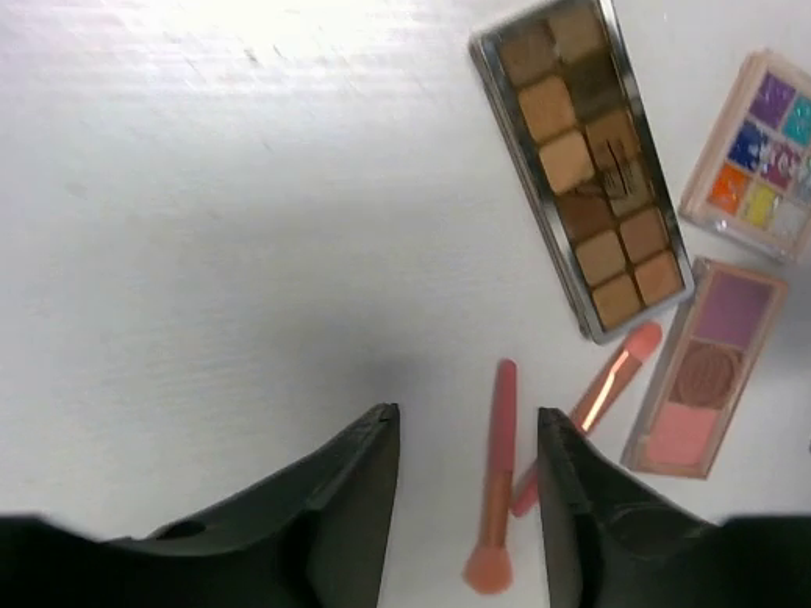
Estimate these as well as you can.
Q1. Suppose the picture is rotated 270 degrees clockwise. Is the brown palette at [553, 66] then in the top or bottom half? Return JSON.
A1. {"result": "top"}

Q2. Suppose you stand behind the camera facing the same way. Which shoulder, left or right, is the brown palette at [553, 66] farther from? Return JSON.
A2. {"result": "left"}

